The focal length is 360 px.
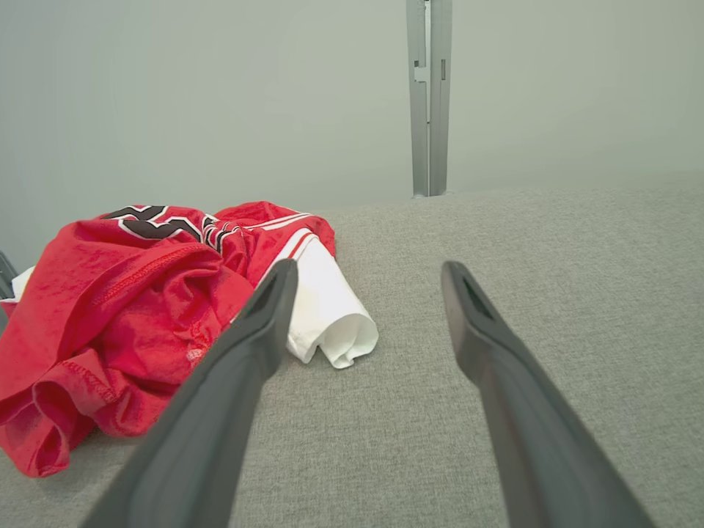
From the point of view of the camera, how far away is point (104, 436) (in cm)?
22.2

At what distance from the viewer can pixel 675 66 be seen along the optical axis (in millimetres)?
643

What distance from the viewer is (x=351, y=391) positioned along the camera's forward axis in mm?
225

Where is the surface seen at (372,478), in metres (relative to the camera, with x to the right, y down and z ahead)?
(0.010, 0.110, 0.185)

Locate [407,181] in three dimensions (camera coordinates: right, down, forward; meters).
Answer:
(0.120, -0.179, 0.766)

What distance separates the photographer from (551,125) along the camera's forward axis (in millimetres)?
702

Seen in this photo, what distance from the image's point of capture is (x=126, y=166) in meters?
0.74

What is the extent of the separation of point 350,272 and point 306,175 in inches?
18.97

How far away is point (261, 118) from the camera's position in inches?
27.29

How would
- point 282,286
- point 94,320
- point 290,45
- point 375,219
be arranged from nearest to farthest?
1. point 282,286
2. point 94,320
3. point 375,219
4. point 290,45

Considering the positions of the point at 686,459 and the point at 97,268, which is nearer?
the point at 686,459

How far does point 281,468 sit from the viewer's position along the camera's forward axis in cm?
19.4

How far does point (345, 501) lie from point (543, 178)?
2.560 ft

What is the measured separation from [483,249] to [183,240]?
25.9 centimetres

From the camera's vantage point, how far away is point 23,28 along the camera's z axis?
1.960ft

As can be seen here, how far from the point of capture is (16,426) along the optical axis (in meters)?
0.19

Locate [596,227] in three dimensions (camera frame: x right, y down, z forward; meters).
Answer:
(0.237, -0.035, 0.337)

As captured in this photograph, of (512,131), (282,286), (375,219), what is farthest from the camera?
(512,131)

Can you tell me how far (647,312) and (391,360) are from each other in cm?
18.4

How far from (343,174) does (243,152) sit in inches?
8.29

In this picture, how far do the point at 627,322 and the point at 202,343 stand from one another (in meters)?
0.28

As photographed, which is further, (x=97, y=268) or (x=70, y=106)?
(x=70, y=106)
